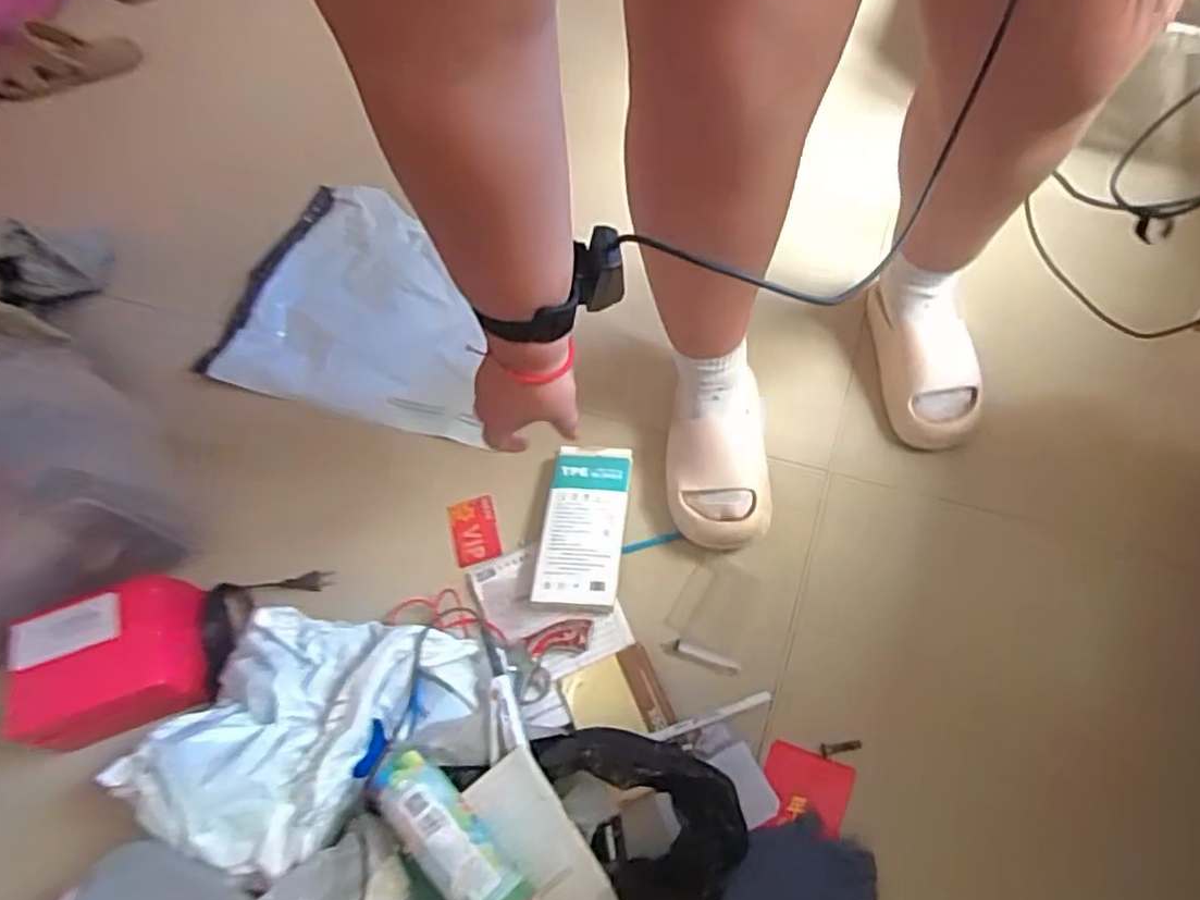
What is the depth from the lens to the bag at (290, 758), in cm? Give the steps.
Edge pixels: (148, 832), (474, 638)
Actual size across the line of sight ≈ 35.3 cm
Size in the image = √((474 − 148)² + (832 − 638)²) = 379 px
Focal length ≈ 720 px
Depth = focal length × actual size / size in the image = 720 × 35.3 / 379 = 67.1 cm
